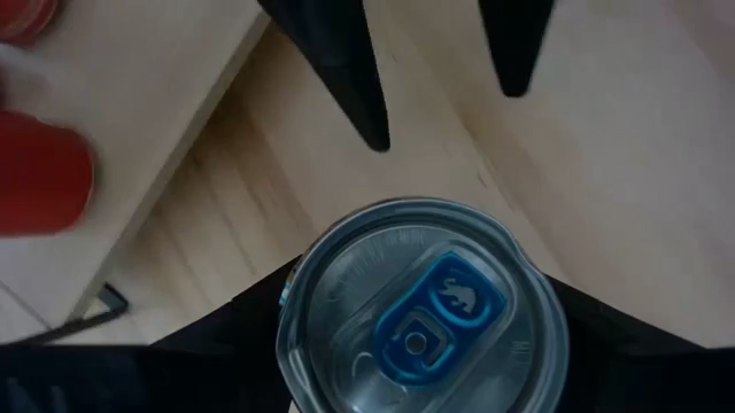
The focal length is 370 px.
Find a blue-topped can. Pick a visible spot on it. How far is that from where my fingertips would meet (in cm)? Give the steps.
Where the fingertips would meet: at (404, 274), depth ~ 11.0 cm
Blue-topped can: at (422, 330), depth ~ 6.3 cm
Forward = object depth - fingertip depth = 6.3 - 11.0 = -4.7 cm
Right of the fingertips ~ -0.1 cm
Down from the fingertips ~ 0.2 cm
Distance = sqrt(forward**2 + right**2 + down**2) = sqrt((-4.7)**2 + (-0.1)**2 + 0.2**2) = 4.7 cm
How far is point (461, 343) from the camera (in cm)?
6.3
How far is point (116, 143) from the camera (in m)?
0.202
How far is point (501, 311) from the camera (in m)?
0.066
